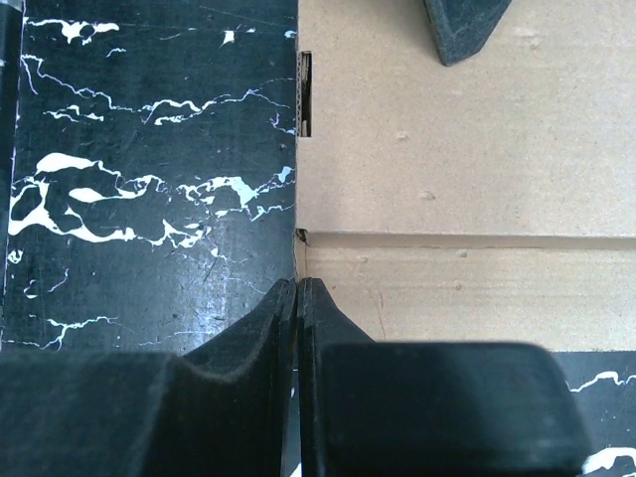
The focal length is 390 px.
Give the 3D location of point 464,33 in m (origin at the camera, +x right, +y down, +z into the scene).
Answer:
(0.046, -0.066, 0.122)

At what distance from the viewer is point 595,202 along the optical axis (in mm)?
126

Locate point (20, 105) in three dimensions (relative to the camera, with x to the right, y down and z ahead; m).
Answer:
(-0.140, -0.064, 0.181)

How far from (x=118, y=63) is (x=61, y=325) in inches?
4.93

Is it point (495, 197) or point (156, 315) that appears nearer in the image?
point (495, 197)

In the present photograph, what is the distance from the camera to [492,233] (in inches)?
5.01

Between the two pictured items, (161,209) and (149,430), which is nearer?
(149,430)

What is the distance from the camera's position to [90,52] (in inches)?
7.20

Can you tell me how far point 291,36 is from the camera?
18.6 centimetres

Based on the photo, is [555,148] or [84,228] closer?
[555,148]

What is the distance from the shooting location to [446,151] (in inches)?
5.01

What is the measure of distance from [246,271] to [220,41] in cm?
11.0

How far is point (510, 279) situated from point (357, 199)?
0.07 m

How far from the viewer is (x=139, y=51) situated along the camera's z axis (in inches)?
7.23

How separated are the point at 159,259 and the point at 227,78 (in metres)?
0.09

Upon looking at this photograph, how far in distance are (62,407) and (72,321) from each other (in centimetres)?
17.8

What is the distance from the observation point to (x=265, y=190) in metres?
0.18

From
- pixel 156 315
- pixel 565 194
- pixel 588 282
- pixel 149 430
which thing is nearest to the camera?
pixel 149 430

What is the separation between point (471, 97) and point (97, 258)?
170 mm

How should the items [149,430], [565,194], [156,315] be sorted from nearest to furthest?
[149,430] → [565,194] → [156,315]

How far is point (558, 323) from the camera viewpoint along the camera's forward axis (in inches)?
6.09

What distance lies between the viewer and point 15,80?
0.18 meters

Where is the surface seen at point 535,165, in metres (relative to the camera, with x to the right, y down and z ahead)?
(0.070, -0.025, 0.126)
